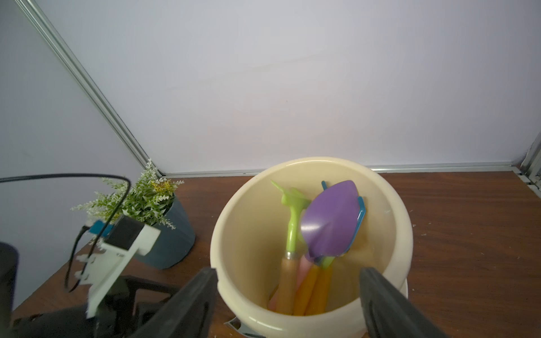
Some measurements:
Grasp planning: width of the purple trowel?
0.093 m
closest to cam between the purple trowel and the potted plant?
The purple trowel
